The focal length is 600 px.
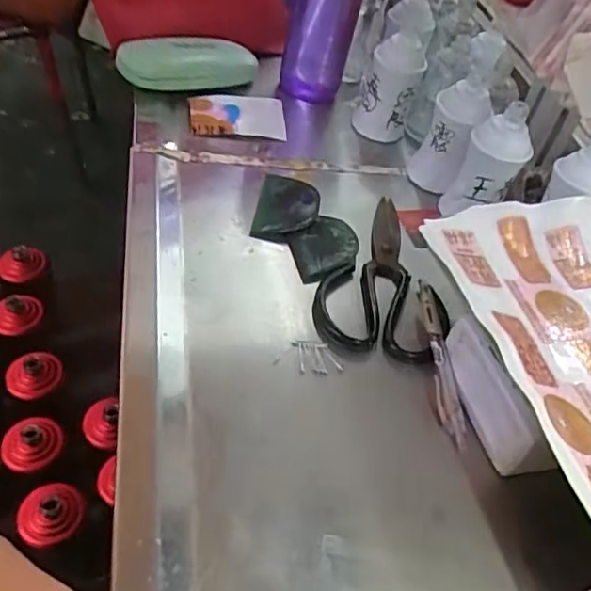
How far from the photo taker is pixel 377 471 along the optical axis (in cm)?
39.4

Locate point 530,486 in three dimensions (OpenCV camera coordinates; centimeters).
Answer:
(15.2, 12.3, 39.0)

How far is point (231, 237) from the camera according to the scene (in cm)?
50.5

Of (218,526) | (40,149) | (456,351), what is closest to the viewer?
(218,526)

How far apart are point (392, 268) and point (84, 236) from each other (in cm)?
121.6

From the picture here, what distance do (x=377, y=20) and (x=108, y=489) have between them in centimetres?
67.3

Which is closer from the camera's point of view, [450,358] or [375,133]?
[450,358]

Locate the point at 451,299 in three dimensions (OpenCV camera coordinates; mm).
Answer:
(131, 4, 509)

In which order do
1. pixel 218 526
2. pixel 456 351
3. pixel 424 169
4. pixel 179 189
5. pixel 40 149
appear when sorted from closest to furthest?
1. pixel 218 526
2. pixel 456 351
3. pixel 179 189
4. pixel 424 169
5. pixel 40 149

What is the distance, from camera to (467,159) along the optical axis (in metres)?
0.554

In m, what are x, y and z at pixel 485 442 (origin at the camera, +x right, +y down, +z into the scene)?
(0.127, 0.099, 0.404)

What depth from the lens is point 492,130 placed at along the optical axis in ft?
1.745

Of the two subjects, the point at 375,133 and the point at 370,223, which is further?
the point at 375,133

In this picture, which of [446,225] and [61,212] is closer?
[446,225]

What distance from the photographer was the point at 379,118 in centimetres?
64.0

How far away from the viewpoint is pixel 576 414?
371 mm

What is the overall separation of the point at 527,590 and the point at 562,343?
0.526 feet

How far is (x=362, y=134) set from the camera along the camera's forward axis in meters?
0.661

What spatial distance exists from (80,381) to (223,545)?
2.688 ft

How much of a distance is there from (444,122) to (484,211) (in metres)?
0.120

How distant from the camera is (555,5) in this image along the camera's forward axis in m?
0.437

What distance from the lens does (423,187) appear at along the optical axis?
2.029 ft

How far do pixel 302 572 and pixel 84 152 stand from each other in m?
1.407
